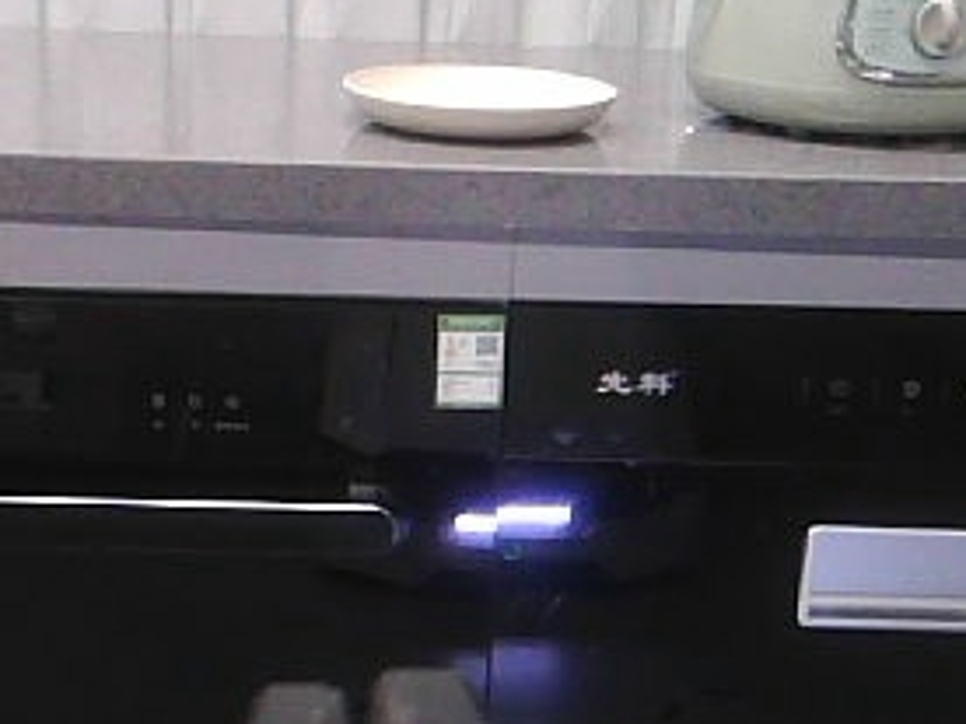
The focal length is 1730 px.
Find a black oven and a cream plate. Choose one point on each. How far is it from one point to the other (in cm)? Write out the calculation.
Black oven: pixel (901, 634), depth ≈ 116.5 cm
Cream plate: pixel (428, 110), depth ≈ 116.6 cm
Gap in the image plane ≈ 47.5 cm
Depth gap = 116.6 − 116.5 = 0.1 cm
Distance = √(gap in the image plane² + depth gap²) = √(47.5² + 0.1²) = 47.5 cm
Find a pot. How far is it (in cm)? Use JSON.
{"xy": [817, 33], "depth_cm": 119.5}
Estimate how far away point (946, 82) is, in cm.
117.6
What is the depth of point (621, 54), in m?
1.65
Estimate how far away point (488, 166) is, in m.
1.07
